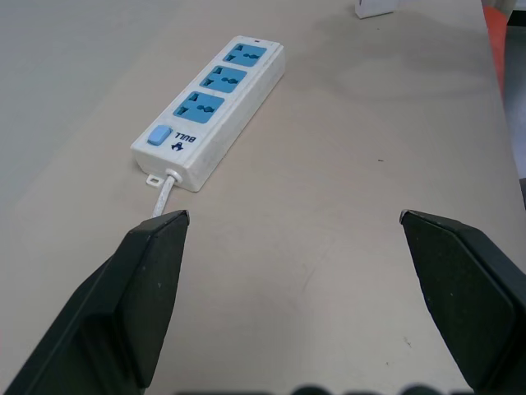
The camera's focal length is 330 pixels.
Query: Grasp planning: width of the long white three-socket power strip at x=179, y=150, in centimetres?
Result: 6.2 cm.
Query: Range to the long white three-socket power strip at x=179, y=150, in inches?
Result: 9.5 in.
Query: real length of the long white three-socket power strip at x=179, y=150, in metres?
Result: 0.180 m.
